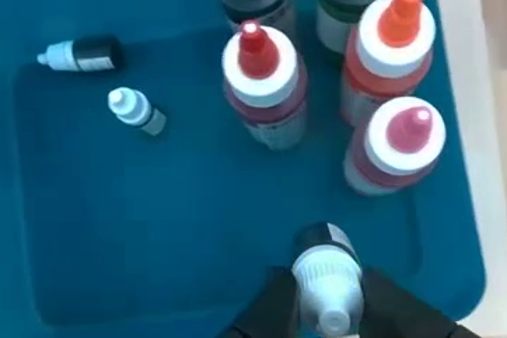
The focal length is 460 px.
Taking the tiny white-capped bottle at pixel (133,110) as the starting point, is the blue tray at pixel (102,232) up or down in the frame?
down
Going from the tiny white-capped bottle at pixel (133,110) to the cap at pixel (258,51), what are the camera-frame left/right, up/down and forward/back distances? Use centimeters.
7 centimetres to the right, 0 centimetres up, 7 centimetres back
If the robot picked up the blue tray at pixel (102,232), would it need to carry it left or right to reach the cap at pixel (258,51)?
right
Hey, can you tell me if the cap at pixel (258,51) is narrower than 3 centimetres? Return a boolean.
true
